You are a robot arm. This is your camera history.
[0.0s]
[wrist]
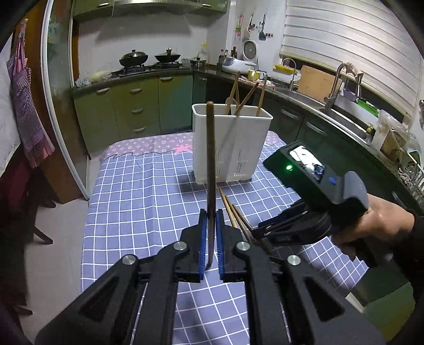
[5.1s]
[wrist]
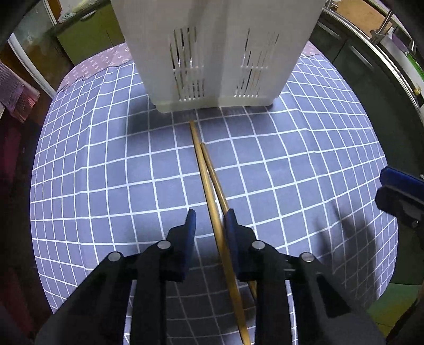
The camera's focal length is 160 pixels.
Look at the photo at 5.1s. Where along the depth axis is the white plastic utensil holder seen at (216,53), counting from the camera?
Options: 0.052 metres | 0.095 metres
0.095 metres
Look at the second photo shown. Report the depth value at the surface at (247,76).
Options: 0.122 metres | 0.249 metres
0.122 metres
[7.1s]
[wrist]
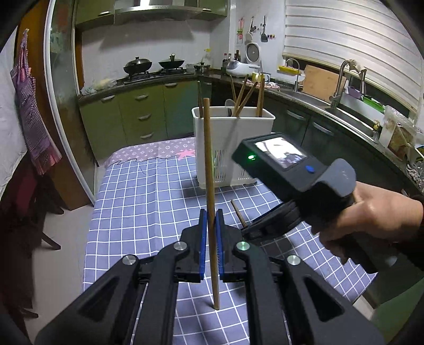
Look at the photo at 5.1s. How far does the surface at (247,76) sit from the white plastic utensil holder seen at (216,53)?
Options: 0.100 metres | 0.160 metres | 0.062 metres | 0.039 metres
0.039 metres
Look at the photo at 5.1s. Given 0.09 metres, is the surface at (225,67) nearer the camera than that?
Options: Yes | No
No
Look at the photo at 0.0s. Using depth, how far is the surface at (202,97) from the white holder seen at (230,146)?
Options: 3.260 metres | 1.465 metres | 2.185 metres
1.465 metres
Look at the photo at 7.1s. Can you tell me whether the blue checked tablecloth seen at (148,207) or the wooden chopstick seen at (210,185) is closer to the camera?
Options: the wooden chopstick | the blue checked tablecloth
the wooden chopstick
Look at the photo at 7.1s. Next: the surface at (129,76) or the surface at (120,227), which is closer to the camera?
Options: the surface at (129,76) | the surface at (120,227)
the surface at (120,227)
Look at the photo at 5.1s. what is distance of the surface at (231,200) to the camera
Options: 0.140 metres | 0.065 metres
0.140 metres
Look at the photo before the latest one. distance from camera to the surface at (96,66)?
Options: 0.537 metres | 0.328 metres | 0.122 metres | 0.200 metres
0.200 metres
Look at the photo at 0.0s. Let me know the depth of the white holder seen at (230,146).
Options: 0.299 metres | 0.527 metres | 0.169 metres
0.299 metres
